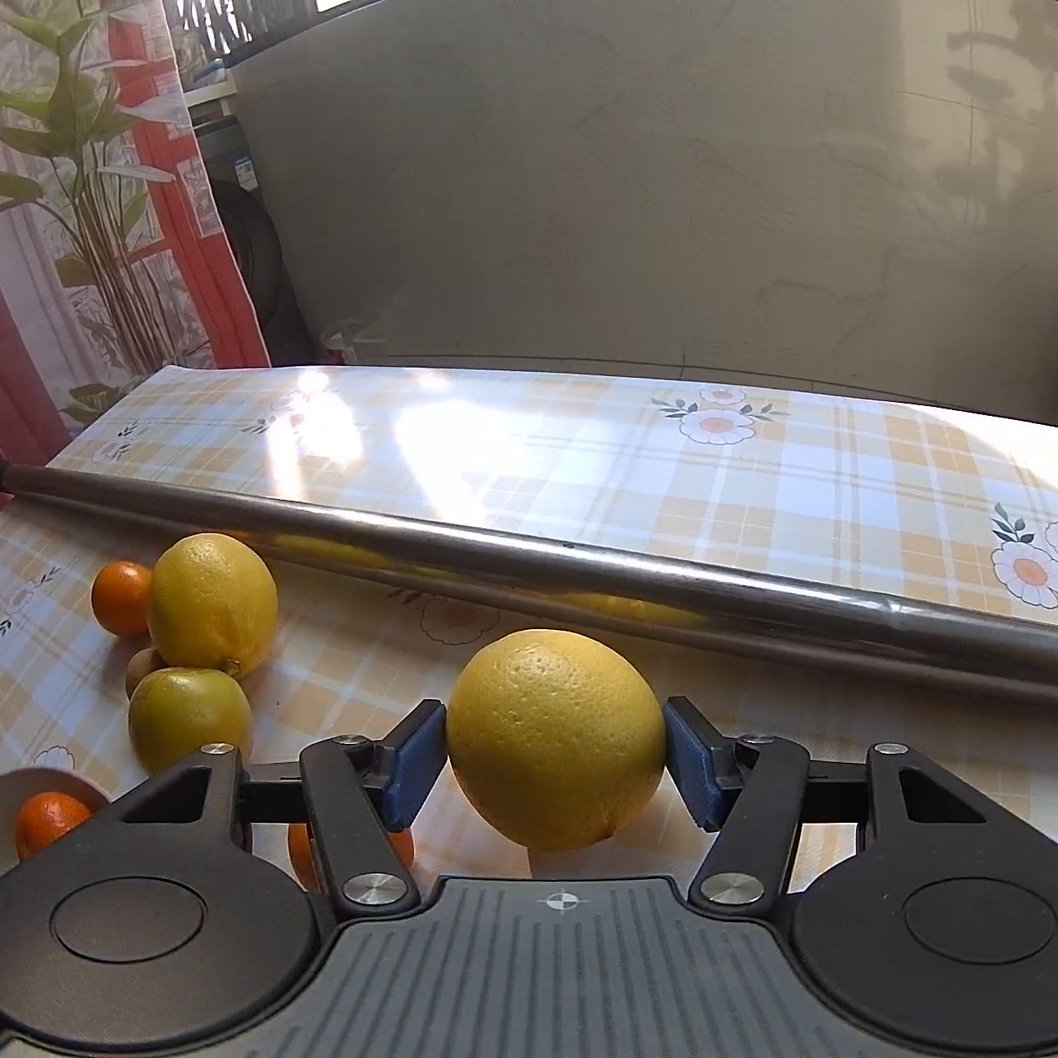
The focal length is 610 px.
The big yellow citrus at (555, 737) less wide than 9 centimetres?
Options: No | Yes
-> Yes
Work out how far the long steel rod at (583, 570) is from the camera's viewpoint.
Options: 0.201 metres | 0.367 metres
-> 0.201 metres
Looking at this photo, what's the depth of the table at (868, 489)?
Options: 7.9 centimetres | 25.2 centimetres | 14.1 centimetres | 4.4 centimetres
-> 25.2 centimetres
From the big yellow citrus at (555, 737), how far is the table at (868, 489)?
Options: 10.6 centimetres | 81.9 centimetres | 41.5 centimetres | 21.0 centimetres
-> 21.0 centimetres
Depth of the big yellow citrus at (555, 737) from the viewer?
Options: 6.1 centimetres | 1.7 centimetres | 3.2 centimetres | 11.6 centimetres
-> 11.6 centimetres
